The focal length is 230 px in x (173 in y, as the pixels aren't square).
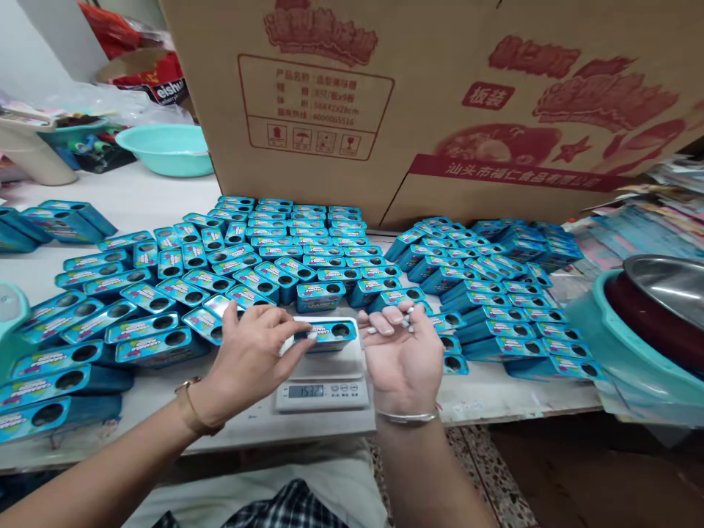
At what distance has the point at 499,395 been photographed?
42.2 centimetres

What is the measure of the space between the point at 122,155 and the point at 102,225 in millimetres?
430

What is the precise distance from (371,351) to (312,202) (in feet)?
1.566

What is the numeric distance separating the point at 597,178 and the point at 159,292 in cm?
96.0

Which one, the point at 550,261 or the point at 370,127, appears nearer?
the point at 370,127

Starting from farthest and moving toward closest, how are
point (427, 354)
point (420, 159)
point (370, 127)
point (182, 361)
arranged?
point (420, 159)
point (370, 127)
point (182, 361)
point (427, 354)

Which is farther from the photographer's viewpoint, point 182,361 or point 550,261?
point 550,261

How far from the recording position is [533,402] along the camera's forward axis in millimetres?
429

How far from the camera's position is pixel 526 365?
0.426 m

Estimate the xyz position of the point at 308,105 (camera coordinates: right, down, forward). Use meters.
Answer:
(-0.074, -0.351, 0.375)

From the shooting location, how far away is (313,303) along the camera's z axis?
0.406 m

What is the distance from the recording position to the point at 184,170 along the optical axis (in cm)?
70.6

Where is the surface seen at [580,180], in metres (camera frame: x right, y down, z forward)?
(0.532, -0.262, 0.596)

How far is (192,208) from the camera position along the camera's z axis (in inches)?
29.13

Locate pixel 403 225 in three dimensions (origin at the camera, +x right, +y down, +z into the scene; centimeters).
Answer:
(14.4, -14.6, 67.4)

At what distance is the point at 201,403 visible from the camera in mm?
188

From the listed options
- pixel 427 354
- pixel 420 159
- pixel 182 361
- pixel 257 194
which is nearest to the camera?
pixel 427 354

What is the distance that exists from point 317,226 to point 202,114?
0.328 metres

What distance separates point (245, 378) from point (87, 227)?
22.32 inches

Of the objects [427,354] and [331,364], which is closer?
[427,354]

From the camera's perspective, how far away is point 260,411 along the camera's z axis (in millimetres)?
317

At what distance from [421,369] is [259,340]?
0.156m

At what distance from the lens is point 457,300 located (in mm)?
487
